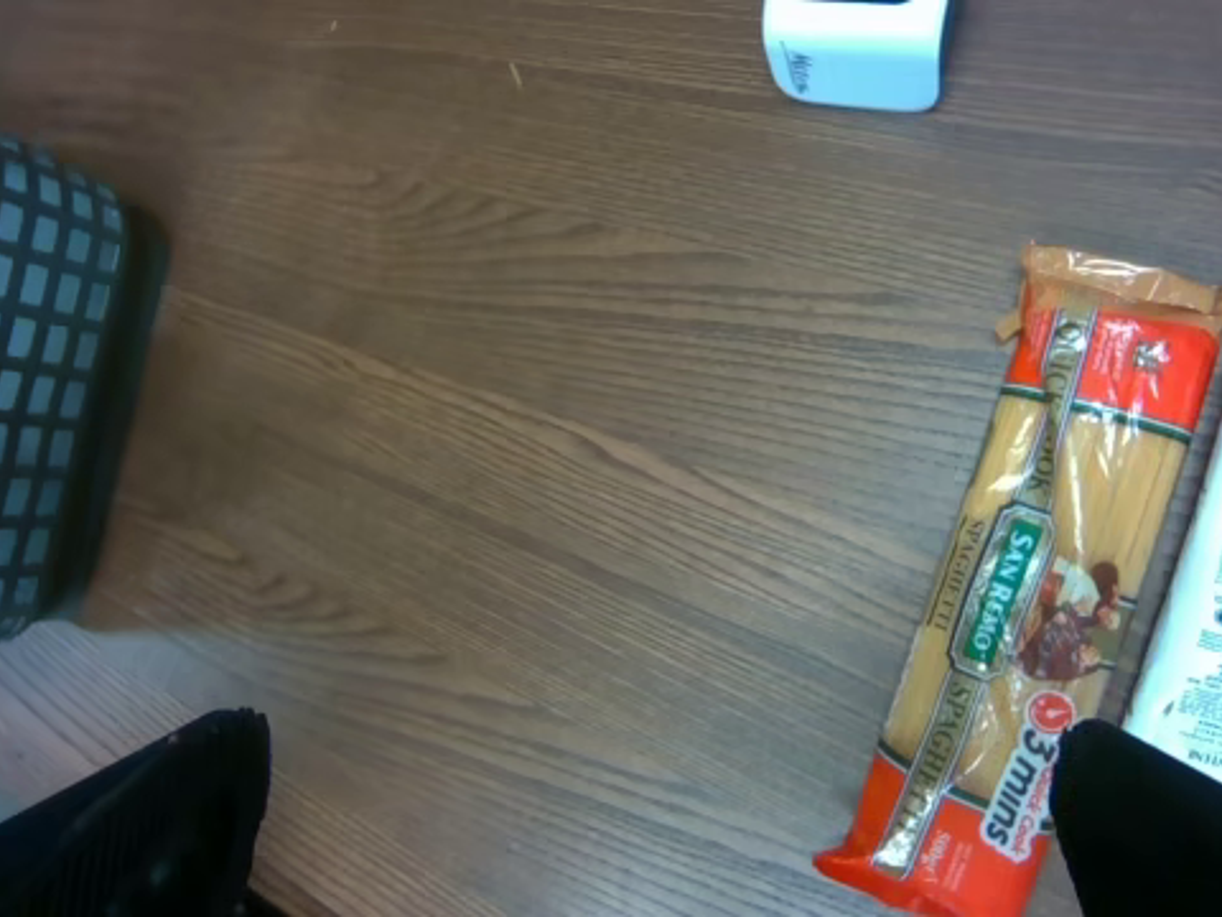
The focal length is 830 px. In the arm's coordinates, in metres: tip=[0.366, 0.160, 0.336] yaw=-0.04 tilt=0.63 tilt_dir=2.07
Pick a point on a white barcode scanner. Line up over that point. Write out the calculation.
White barcode scanner: pixel (854, 49)
Going straight down, the gripper lands at: (903, 590)
Offset right in the picture ≈ -0.015 m
Offset up in the picture ≈ 0.264 m
Picture right, in the arm's axes = (cos(yaw), sin(yaw)) = (cos(-0.04), sin(-0.04)) = (0.999, -0.040)
Picture up, in the arm's axes = (-sin(yaw), cos(yaw)) = (0.040, 0.999)
Move = offset right × picture right + offset up × picture up = -0.015 × (0.999, -0.040) + 0.264 × (0.040, 0.999) = (-0.004, 0.264) m
New position = tip + move = (0.366, 0.160) + (-0.004, 0.264) = (0.362, 0.424) m
Distance to move = √((-0.004)² + 0.264²) = 0.264 m
Lined up before moving (within 0.02 m)? 0.264 ≥ 0.02, so no
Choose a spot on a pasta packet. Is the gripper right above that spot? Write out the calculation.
Pasta packet: pixel (1118, 322)
Going straight down, the gripper lands at: (903, 590)
Offset right in the picture ≈ 0.096 m
Offset up in the picture ≈ 0.121 m
Picture right, in the arm's axes = (cos(yaw), sin(yaw)) = (cos(-0.04), sin(-0.04)) = (0.999, -0.040)
Picture up, in the arm's axes = (-sin(yaw), cos(yaw)) = (0.040, 0.999)
Move = offset right × picture right + offset up × picture up = 0.096 × (0.999, -0.040) + 0.121 × (0.040, 0.999) = (0.101, 0.117) m
New position = tip + move = (0.366, 0.160) + (0.101, 0.117) = (0.467, 0.277) m
Distance to move = √(0.101² + 0.117²) = 0.155 m
Lined up (within 0.02 m)? 0.155 ≥ 0.02, so no
